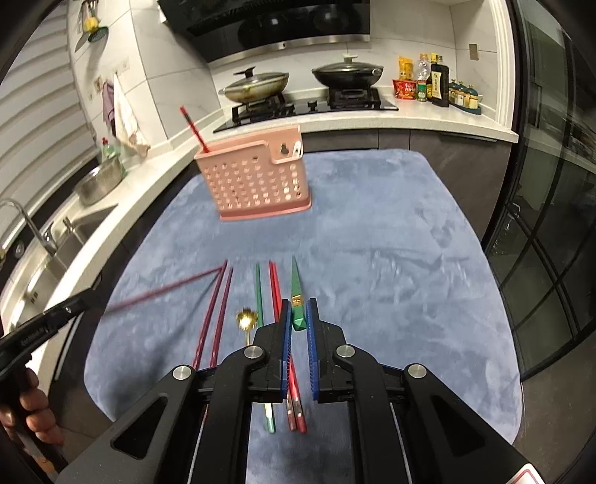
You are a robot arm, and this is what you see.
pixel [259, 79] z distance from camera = 785 mm
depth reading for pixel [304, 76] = 1015 mm
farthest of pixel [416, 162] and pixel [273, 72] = pixel [273, 72]
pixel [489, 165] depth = 674 mm
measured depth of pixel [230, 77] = 1029 mm
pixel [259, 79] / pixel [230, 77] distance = 431 mm
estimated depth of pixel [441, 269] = 283 mm
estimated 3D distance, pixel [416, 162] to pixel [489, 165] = 554 mm
